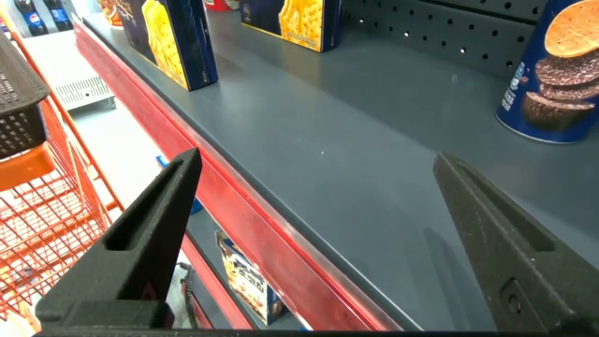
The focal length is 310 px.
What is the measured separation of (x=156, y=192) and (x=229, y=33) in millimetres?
334

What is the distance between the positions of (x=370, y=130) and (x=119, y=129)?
61.27 inches

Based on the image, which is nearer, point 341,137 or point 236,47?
point 341,137

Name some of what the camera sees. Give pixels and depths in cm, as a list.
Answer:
- blue tub [557,80]: 19.5 cm

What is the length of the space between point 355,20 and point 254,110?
0.22m

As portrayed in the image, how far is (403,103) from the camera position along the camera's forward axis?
0.844 ft

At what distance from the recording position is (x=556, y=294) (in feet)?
0.21

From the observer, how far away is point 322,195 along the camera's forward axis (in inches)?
7.27

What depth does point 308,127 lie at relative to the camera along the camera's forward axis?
0.767 feet

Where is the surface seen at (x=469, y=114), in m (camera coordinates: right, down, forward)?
(0.140, -0.045, 0.246)

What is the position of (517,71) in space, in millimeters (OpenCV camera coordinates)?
(159, -71, 218)

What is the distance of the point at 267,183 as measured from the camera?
19.1 cm

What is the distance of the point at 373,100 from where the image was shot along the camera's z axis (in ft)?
0.86

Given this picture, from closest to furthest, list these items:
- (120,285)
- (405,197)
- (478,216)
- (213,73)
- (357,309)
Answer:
(120,285) → (478,216) → (357,309) → (405,197) → (213,73)

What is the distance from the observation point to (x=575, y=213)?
0.576 feet

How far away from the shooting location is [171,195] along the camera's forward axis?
9.3 centimetres

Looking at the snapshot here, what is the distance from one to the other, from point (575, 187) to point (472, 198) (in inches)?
5.99

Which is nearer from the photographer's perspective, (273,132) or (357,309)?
(357,309)
